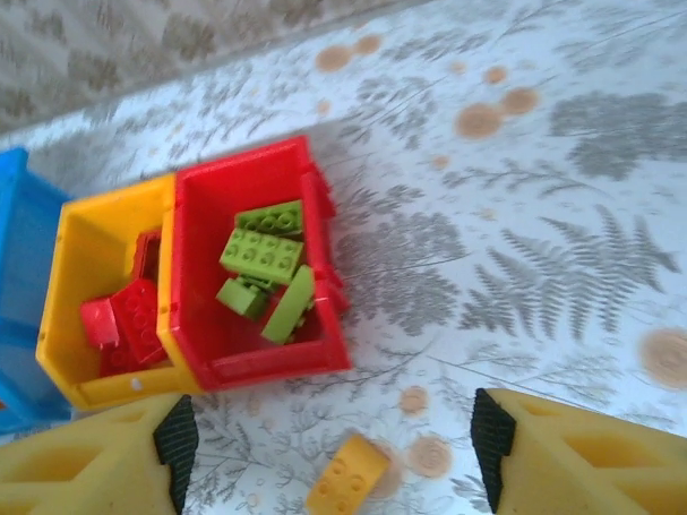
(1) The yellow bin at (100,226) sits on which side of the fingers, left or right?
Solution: left
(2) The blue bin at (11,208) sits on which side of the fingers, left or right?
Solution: left
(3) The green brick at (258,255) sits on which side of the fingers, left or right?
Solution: left
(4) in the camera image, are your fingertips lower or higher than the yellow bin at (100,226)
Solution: lower
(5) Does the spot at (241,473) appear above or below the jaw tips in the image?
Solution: below
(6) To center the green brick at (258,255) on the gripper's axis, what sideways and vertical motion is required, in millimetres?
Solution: left 56 millimetres; down 90 millimetres
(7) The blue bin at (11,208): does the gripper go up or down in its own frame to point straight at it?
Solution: down
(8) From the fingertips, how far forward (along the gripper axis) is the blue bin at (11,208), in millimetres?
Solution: 285 millimetres
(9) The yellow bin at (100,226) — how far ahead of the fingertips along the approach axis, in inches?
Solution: 13 inches
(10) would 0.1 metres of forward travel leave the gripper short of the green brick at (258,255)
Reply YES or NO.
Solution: YES
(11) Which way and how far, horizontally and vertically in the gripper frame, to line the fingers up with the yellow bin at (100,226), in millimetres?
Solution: left 219 millimetres; down 93 millimetres
